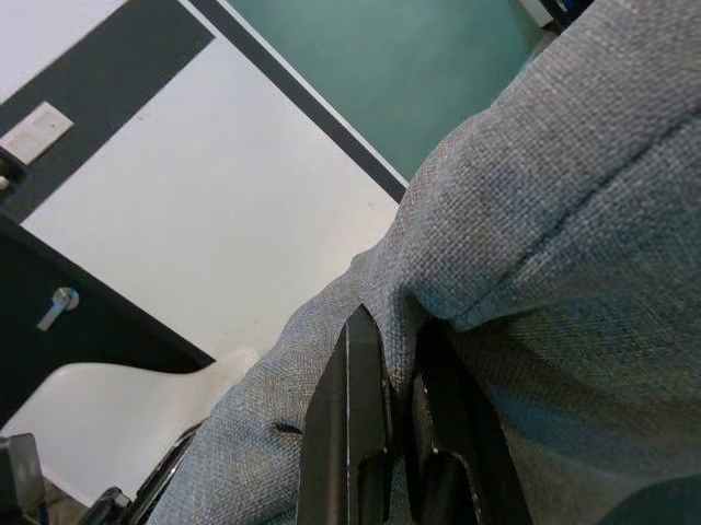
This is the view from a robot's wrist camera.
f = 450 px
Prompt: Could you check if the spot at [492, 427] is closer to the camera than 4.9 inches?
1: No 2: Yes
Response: 2

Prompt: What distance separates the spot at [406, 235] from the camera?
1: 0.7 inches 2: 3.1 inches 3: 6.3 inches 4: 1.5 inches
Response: 2

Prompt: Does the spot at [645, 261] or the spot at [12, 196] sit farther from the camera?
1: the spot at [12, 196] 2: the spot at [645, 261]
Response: 1

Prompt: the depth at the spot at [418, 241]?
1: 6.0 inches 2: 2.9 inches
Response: 2

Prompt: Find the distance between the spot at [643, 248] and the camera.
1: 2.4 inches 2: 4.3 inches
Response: 1

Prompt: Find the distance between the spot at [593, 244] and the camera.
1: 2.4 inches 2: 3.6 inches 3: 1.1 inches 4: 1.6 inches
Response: 1

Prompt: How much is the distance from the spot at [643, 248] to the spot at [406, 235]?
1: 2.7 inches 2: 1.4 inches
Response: 2

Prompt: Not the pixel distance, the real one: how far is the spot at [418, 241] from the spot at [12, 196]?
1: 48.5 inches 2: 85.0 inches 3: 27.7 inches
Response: 1

